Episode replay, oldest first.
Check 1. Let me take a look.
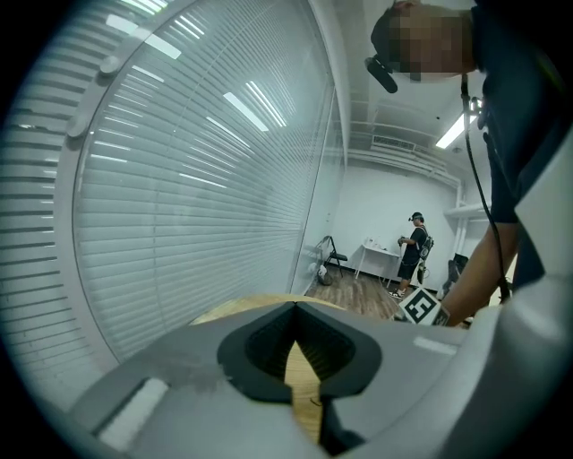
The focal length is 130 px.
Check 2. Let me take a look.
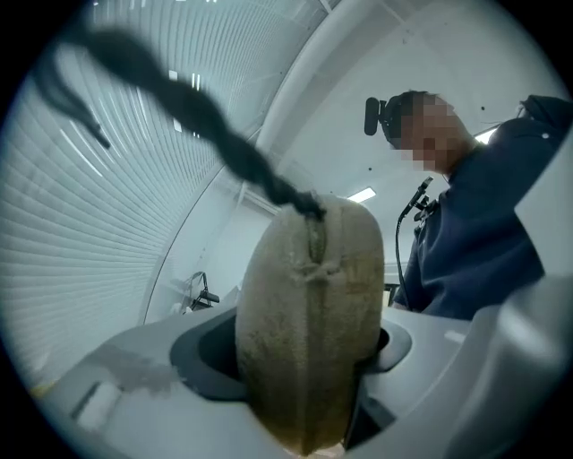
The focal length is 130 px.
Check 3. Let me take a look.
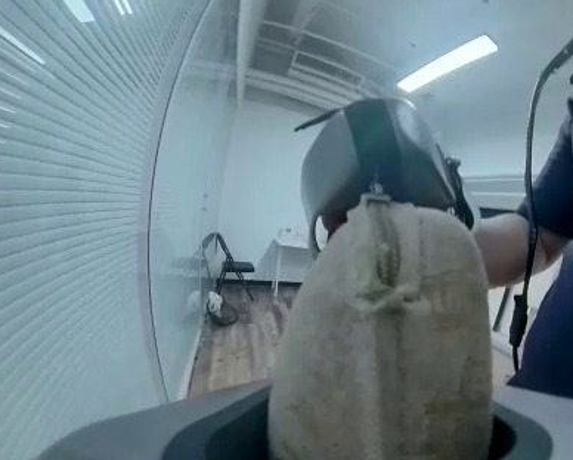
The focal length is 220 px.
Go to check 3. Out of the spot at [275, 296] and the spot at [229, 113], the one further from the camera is the spot at [275, 296].
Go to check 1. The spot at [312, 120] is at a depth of 69 cm.
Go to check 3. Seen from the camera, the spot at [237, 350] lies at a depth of 172 cm.
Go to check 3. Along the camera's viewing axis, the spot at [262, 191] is 317 cm out.
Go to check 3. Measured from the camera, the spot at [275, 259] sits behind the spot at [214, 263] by 51 cm.
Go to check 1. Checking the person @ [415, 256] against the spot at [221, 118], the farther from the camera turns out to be the person @ [415, 256].
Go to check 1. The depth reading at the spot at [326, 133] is 97 cm.
